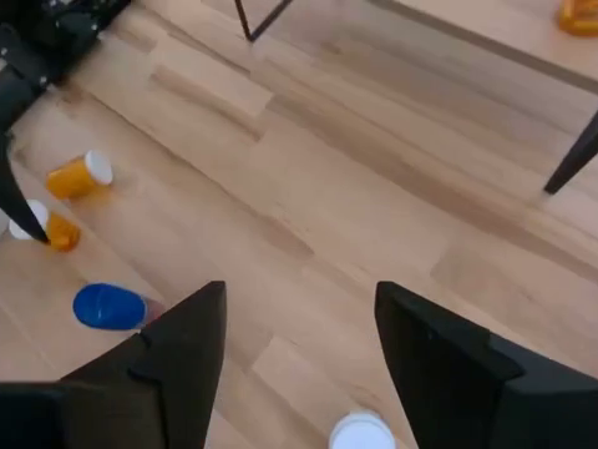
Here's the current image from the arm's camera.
Prompt: With respect to the orange bottle seen at [584, 20], where is the round white cap seen at [97, 162] in depth from the camera: farther or closer?
Response: Farther

Prompt: one word, left or right: which side of the orange bottle seen at [584, 20] is the round white cap seen at [97, 162] on in the picture?
Response: Left

Prompt: Which way, up or down in the image, would the orange bottle seen at [584, 20] have to slide to end up at the round white cap seen at [97, 162]?
Response: Down

